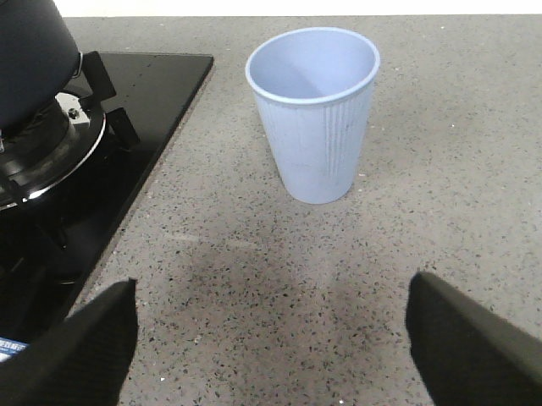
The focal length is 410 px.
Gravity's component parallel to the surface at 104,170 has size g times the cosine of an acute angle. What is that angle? about 89°
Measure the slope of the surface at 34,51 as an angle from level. about 85°
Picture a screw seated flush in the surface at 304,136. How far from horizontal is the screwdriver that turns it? about 9°
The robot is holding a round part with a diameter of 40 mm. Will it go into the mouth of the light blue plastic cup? yes
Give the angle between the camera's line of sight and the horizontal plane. about 49°
